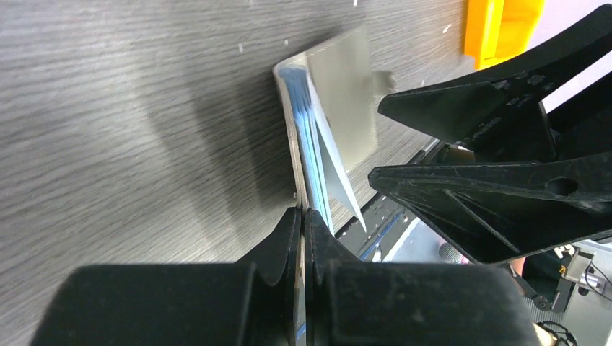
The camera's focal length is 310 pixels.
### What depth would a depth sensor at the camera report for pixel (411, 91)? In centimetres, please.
19.0 cm

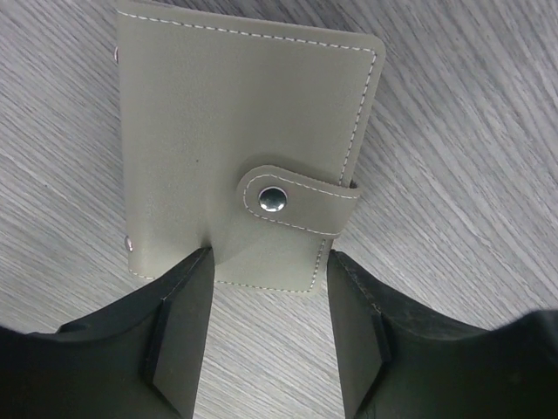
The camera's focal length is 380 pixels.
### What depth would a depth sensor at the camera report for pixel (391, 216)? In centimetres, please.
15.5 cm

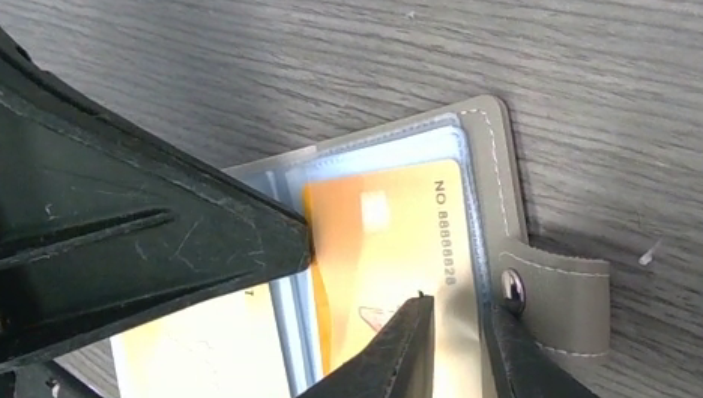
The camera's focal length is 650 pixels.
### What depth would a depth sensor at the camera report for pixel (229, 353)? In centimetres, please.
21.3 cm

